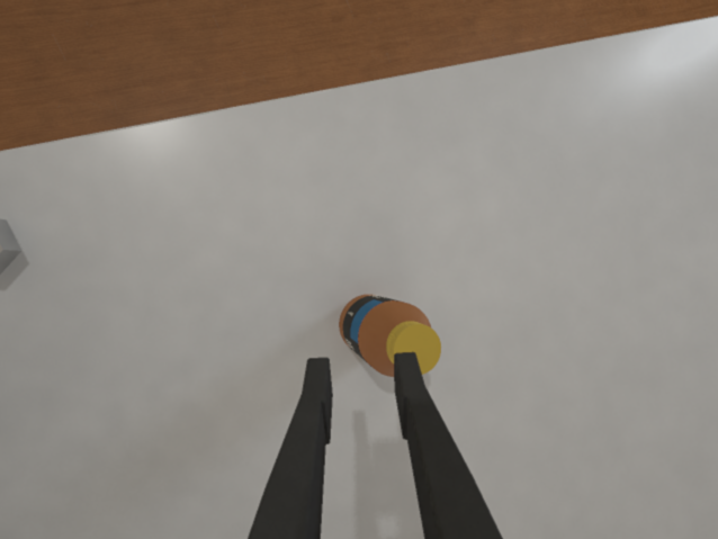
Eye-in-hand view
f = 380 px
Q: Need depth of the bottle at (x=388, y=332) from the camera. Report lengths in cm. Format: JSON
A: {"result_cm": 23.4}
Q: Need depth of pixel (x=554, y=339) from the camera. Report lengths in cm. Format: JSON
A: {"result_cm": 37.2}
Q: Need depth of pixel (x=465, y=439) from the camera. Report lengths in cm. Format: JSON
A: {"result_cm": 34.8}
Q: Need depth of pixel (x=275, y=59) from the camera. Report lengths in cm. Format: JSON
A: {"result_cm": 94.9}
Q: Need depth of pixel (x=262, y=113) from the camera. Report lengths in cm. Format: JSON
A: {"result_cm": 29.8}
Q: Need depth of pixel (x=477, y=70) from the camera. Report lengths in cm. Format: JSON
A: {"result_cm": 34.7}
